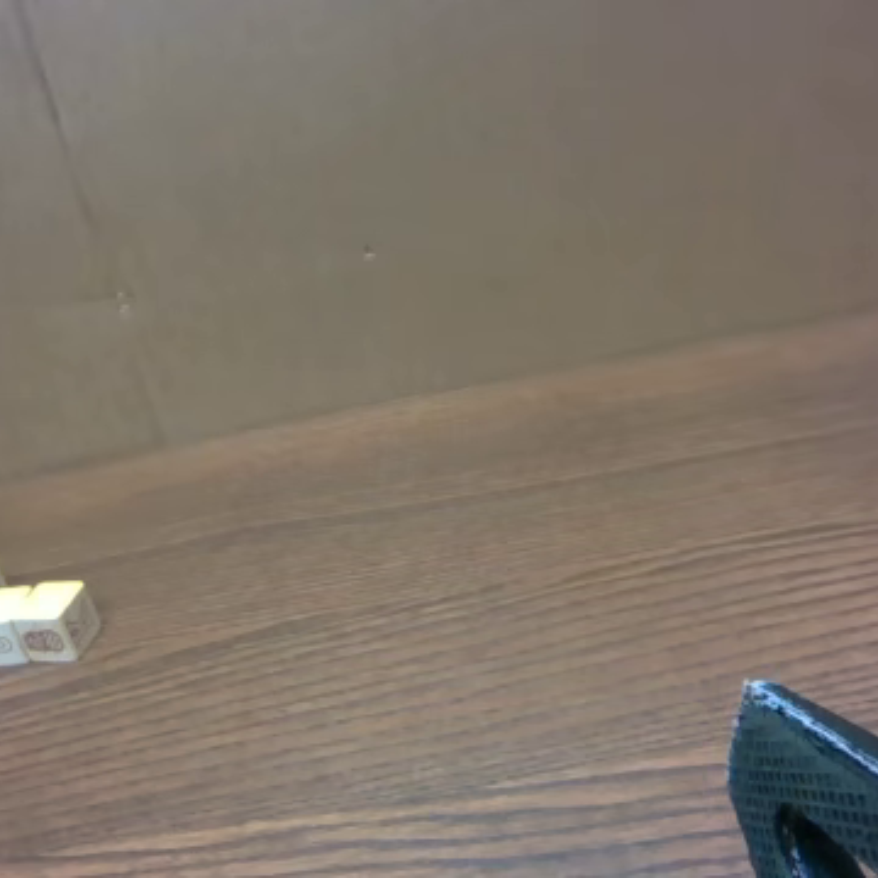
Set the gripper width for the pale block located at column 54, row 620: how wide is it?
A: 4.2 cm
B: 2.2 cm
Answer: A
